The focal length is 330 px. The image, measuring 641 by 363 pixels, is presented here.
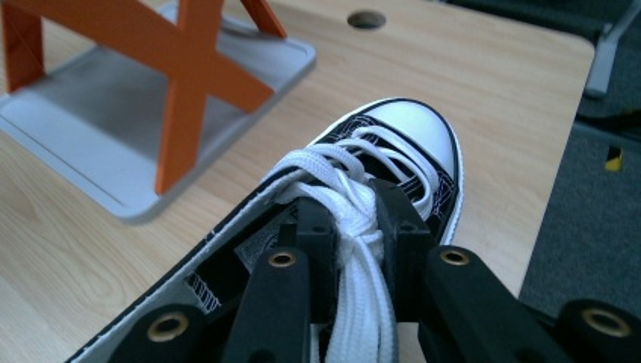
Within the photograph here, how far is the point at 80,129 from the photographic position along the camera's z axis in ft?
1.009

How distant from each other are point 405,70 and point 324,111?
0.346ft

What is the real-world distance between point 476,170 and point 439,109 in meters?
0.074

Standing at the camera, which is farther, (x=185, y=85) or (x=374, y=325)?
(x=185, y=85)

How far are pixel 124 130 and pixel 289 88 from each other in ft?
0.530

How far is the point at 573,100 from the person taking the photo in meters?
0.313

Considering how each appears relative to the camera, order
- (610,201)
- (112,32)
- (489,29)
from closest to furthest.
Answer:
1. (112,32)
2. (489,29)
3. (610,201)

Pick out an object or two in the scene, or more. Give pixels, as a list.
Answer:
- white laces (356, 242)

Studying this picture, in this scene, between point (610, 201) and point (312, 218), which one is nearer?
point (312, 218)

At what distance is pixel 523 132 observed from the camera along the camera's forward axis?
0.960 feet

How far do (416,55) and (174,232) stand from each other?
0.304m

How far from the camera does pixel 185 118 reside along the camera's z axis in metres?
0.240

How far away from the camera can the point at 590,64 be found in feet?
1.126

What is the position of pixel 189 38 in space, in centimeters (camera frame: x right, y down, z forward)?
(-8.5, -9.3, 21.3)

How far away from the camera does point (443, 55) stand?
0.361 meters

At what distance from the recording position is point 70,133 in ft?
0.999

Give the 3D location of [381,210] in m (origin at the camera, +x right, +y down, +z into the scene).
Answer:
(0.017, 0.008, 0.090)

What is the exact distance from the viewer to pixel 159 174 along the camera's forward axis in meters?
0.247
